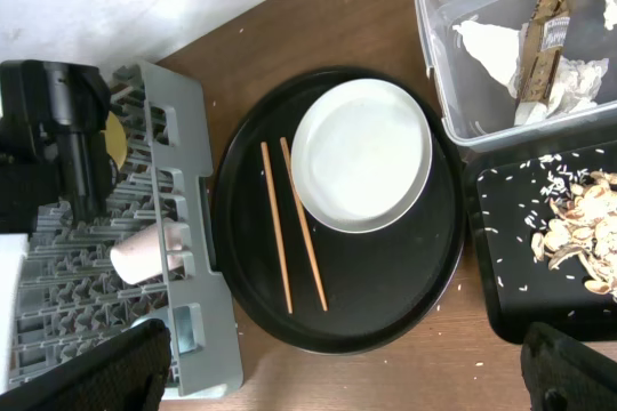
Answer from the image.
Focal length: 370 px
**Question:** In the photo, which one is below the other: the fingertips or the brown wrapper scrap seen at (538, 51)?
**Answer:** The fingertips.

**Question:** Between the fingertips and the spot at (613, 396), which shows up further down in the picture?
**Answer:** The spot at (613, 396).

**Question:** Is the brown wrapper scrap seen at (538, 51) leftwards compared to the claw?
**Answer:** Nope.

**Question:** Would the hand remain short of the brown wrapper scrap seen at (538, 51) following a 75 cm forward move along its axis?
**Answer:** Nope.

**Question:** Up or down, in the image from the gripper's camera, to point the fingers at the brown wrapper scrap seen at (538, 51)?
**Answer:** Up.

